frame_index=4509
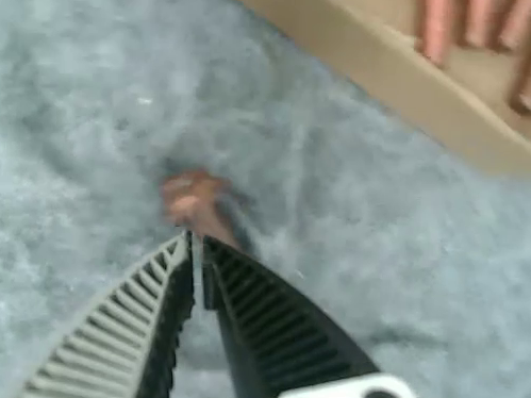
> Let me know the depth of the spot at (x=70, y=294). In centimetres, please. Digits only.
13.2
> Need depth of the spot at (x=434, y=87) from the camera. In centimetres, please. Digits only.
13.9
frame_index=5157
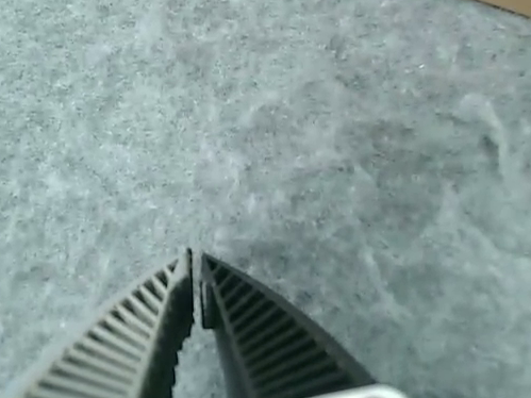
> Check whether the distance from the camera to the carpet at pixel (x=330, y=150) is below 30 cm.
yes
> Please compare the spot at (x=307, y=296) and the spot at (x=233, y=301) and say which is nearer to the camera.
spot at (x=233, y=301)
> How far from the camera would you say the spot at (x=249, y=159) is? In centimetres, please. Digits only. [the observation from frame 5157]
16.5
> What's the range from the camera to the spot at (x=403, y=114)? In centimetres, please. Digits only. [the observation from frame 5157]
16.7
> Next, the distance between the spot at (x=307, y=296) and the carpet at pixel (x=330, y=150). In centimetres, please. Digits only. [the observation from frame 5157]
5.0
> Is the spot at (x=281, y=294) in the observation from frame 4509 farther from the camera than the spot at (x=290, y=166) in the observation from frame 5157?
no
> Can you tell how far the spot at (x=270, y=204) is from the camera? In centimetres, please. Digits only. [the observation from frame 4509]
14.4
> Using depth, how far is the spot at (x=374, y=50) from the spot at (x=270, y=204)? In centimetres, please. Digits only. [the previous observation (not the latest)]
5.2
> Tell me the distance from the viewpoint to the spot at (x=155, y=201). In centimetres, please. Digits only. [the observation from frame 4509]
13.6
